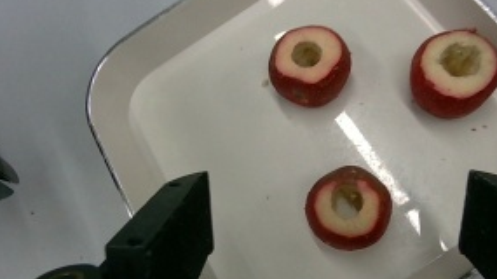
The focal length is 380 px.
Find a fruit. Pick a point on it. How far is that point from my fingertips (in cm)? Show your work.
Where the fingertips would meet: at (332, 190), depth ~ 11.2 cm
Fruit: at (309, 65), depth ~ 14.4 cm
Forward = object depth - fingertip depth = 14.4 - 11.2 = 3.2 cm
Right of the fingertips ~ -0.6 cm
Down from the fingertips ~ -4.6 cm
Total distance = sqrt(forward**2 + right**2 + down**2) = sqrt(3.2**2 + (-0.6)**2 + (-4.6)**2) = 5.6 cm
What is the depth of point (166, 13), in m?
0.160
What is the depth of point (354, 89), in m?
0.154
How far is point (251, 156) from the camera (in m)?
0.155
